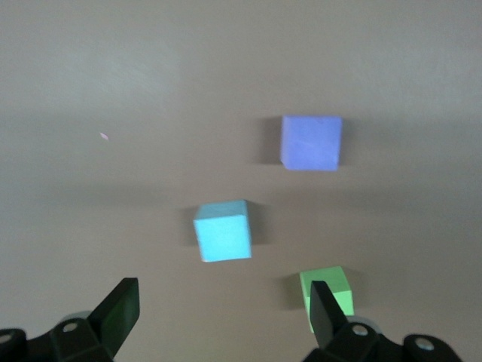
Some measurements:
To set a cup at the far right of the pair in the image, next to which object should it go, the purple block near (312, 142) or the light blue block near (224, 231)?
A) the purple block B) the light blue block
A
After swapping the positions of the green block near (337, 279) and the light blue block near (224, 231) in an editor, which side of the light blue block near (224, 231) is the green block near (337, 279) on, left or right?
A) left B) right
A
